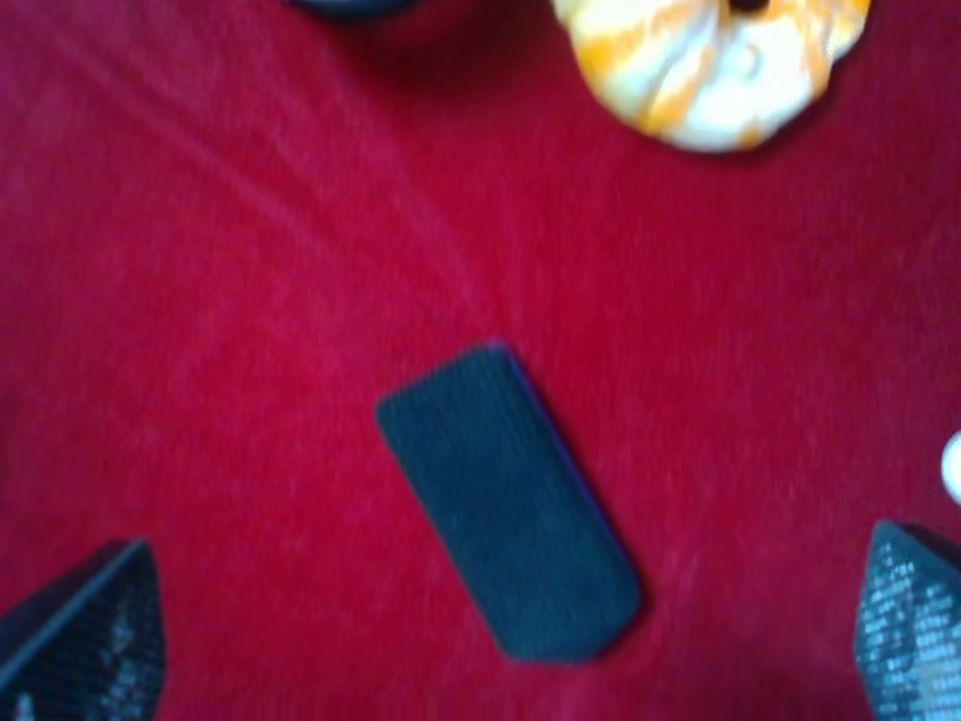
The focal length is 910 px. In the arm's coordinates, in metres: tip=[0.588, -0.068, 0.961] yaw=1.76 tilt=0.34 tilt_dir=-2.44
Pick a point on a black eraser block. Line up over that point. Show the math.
Black eraser block: at (508, 499)
Where the gripper would land: (573, 385)
Offset right in the image ≈ -0.020 m
Offset up in the image ≈ -0.038 m
Image right, in the arm's axes = (cos(yaw), sin(yaw)) = (cos(1.76), sin(1.76)) = (-0.188, 0.982)
Image up, in the arm's axes = (-sin(yaw), cos(yaw)) = (-0.982, -0.188)
Move = offset right · image right + offset up · image up = -0.020 · (-0.188, 0.982) + (-0.038) · (-0.982, -0.188) = (0.041, -0.012) m
Target = tip + move = (0.588, -0.068) + (0.041, -0.012) = (0.629, -0.080) m
Length of the move = √(0.041² + (-0.012)²) = 0.043 m
Lined up already (within 0.02 m)? 0.043 ≥ 0.02, so no
